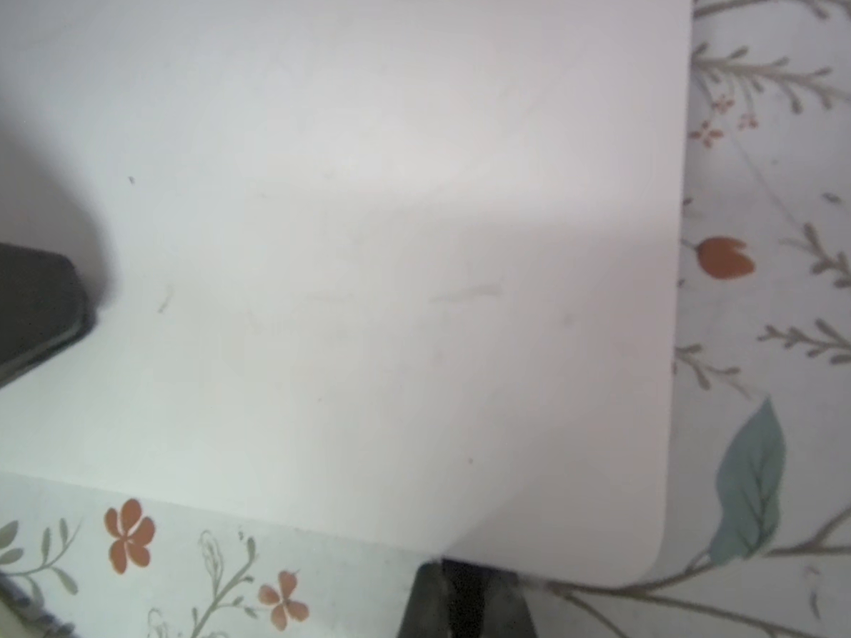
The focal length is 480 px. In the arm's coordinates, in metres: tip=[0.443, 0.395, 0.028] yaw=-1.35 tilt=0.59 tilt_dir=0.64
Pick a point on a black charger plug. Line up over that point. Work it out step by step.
Black charger plug: at (464, 611)
Going straight down, the gripper lands at: (470, 595)
Offset right in the image ≈ -0.001 m
Offset up in the image ≈ -0.003 m
Image right, in the arm's axes = (cos(yaw), sin(yaw)) = (cos(-1.35), sin(-1.35)) = (0.219, -0.976)
Image up, in the arm's axes = (-sin(yaw), cos(yaw)) = (0.976, 0.219)
Move = offset right × image right + offset up × image up = -0.001 × (0.219, -0.976) + (-0.003) × (0.976, 0.219) = (-0.003, 0.000) m
Goal = tip + move = (0.443, 0.395) + (-0.003, 0.000) = (0.440, 0.395) m
Distance to move = √((-0.003)² + 0.000²) = 0.003 m
Lined up already (within 0.02 m)? 0.003 < 0.02, so yes
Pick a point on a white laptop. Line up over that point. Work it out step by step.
White laptop: at (306, 200)
Going straight down, the gripper lands at: (470, 595)
Offset right in the image ≈ -0.027 m
Offset up in the image ≈ 0.071 m
Image right, in the arm's axes = (cos(yaw), sin(yaw)) = (cos(-1.35), sin(-1.35)) = (0.219, -0.976)
Image up, in the arm's axes = (-sin(yaw), cos(yaw)) = (0.976, 0.219)
Move = offset right × image right + offset up × image up = -0.027 × (0.219, -0.976) + 0.071 × (0.976, 0.219) = (0.063, 0.042) m
Goal = tip + move = (0.443, 0.395) + (0.063, 0.042) = (0.506, 0.437) m
Distance to move = √(0.063² + 0.042²) = 0.076 m
Lined up already (within 0.02 m)? 0.076 ≥ 0.02, so no
